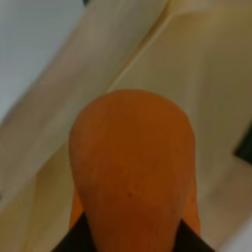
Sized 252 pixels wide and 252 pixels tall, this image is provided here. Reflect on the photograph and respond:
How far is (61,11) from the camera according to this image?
35.3 cm

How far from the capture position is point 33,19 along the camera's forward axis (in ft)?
1.170

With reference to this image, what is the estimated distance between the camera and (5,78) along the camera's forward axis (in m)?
0.366

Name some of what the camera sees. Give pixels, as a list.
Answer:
- orange (133,173)

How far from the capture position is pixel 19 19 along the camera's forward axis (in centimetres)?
35.6
